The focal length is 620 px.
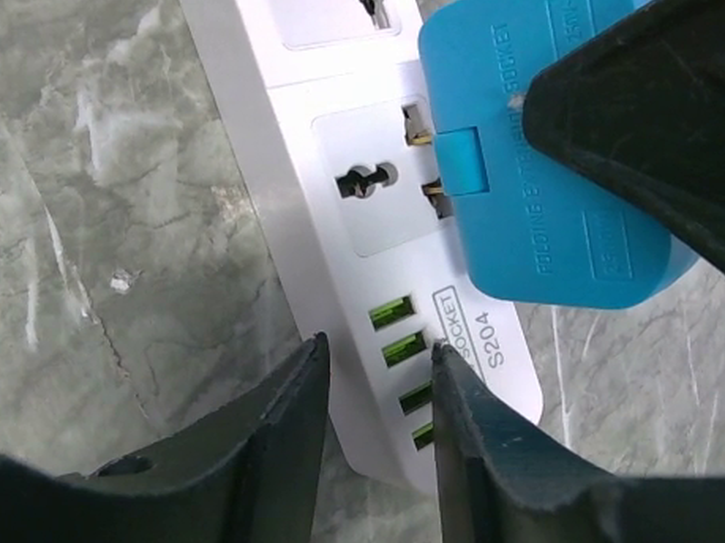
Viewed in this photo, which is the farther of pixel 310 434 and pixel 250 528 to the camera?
pixel 310 434

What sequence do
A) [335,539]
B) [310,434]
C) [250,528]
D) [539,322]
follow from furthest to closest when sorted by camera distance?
[539,322] → [335,539] → [310,434] → [250,528]

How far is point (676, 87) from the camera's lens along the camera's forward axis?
0.086 meters

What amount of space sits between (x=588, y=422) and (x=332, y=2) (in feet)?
0.531

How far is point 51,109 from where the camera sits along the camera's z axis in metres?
0.146

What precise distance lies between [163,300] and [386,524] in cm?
8.8

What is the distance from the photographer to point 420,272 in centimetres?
15.1

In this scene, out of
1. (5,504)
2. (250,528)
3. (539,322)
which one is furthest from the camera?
(539,322)

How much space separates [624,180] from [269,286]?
97 millimetres

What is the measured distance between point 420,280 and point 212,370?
0.186 feet

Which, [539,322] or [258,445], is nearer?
[258,445]

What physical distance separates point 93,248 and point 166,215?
0.060 ft

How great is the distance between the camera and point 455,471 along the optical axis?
93mm

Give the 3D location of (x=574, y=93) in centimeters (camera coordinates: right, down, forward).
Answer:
(3.5, -2.9, 10.0)

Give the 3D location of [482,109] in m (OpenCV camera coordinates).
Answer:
(0.024, -0.033, 0.125)

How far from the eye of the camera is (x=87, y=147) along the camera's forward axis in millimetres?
148

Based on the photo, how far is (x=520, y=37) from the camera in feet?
0.375

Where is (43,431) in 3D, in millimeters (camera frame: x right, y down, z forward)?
(-70, 35, 139)

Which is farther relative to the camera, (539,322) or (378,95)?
(539,322)

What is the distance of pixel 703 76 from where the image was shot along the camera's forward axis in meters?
0.083

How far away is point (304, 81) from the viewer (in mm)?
142

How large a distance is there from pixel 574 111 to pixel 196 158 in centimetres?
9.7

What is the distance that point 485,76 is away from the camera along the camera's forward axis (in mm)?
122
